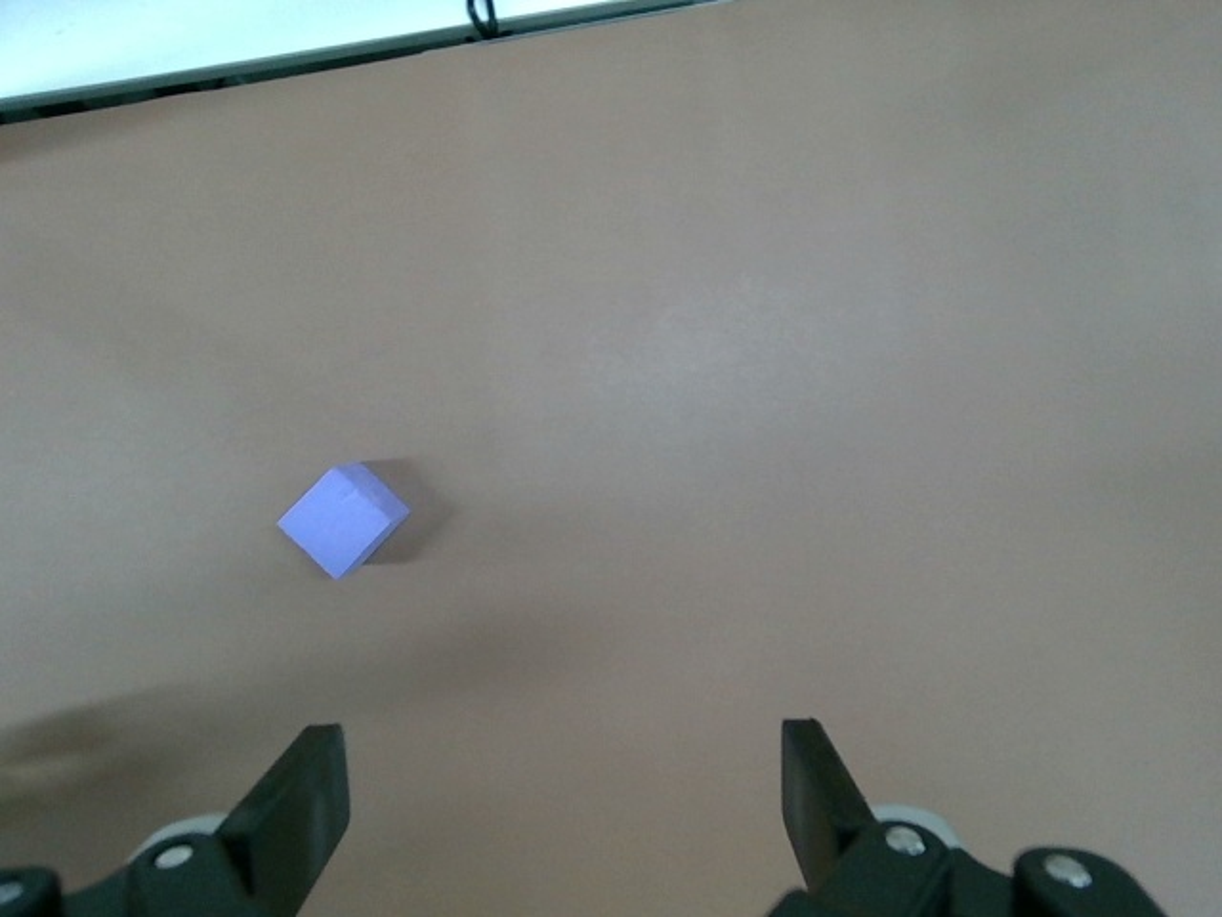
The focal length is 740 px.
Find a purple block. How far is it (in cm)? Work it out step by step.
Position in the image: (350, 511)
Opposite edges: (309, 552), (381, 481)
Size in the image = sqrt((381 - 309)**2 + (552 - 481)**2) = 101 px
True size ~ 7.3 cm
Distance = focal length * true size / size in the image = 740 * 7.3 / 101 = 53.5 cm
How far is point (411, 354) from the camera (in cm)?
58.3
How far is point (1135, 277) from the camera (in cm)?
60.1
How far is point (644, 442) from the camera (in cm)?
59.3
